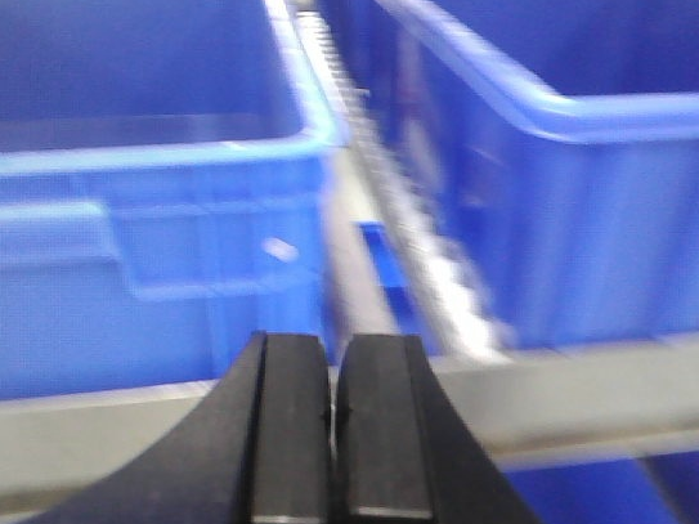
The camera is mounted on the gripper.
The camera's distance to pixel (28, 10) comes out to 60.0 cm.
The camera sees pixel (394, 504) at a depth of 7.7 cm.
Out of pixel (400, 237) and pixel (439, 76), the one further from the camera is pixel (400, 237).
Pixel (66, 88) lies at roughly 64.5 cm from the camera.
Pixel (66, 88) lies at a distance from pixel (400, 237) of about 38.8 cm.
The image puts pixel (228, 72) at a depth of 64.3 cm.
The range from the camera to pixel (340, 488) is 8.3 cm.
